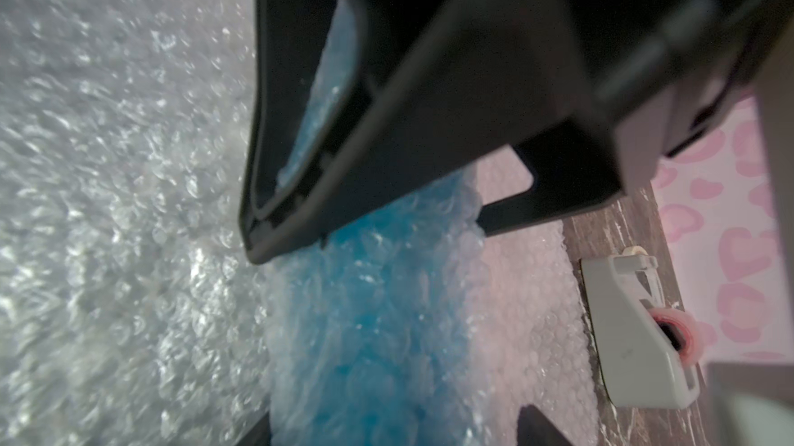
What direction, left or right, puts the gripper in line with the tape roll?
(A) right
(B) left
(A)
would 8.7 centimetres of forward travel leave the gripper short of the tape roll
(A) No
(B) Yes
(B)
